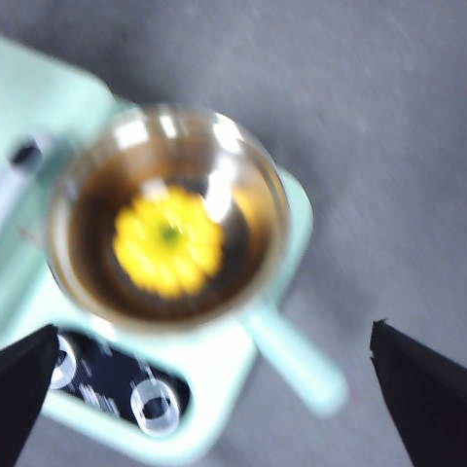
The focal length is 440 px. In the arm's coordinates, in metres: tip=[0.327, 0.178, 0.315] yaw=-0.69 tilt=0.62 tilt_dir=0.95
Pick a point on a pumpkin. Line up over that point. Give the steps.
Pumpkin: pixel (168, 241)
Spot straight below the gripper: (227, 339)
Error right in the picture ≈ -0.040 m
Error up in the picture ≈ 0.066 m
Picture right, in the arm's axes = (cos(yaw), sin(yaw)) = (cos(-0.69), sin(-0.69)) = (0.771, -0.637)
Picture up, in the arm's axes = (-sin(yaw), cos(yaw)) = (0.637, 0.771)
Move = error right * picture right + error up * picture up = -0.040 * (0.771, -0.637) + 0.066 * (0.637, 0.771) = (0.011, 0.076) m
Target = tip + move = (0.327, 0.178) + (0.011, 0.076) = (0.338, 0.254) m
Length of the move = sqrt(0.011^2 + 0.076^2) = 0.077 m
Already lined up (within 0.02 m)? 0.077 >= 0.02, so no
